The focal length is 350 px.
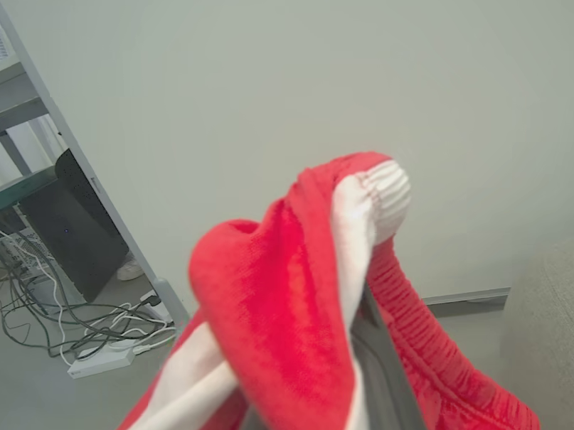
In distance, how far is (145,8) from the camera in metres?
0.624

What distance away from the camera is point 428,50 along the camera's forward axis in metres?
0.548

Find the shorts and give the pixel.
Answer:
[287,294]

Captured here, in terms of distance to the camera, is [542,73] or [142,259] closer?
[542,73]

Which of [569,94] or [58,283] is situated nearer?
[569,94]

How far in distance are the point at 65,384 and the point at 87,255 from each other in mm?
638

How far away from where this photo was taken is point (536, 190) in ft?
1.946

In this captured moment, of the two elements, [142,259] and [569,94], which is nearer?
[569,94]

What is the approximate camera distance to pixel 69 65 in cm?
69.9

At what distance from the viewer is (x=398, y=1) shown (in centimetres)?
53.2

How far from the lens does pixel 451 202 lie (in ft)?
2.098

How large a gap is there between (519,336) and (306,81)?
1.642ft

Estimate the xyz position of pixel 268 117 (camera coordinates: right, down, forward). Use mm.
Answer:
(-31, -174, 654)

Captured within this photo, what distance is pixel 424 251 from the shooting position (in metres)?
0.695

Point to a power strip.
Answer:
(102, 358)

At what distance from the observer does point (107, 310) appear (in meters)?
1.390

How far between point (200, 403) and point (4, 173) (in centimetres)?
254.3

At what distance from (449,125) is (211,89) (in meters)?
0.422

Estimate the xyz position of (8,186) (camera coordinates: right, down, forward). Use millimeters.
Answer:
(-975, -97, 1340)
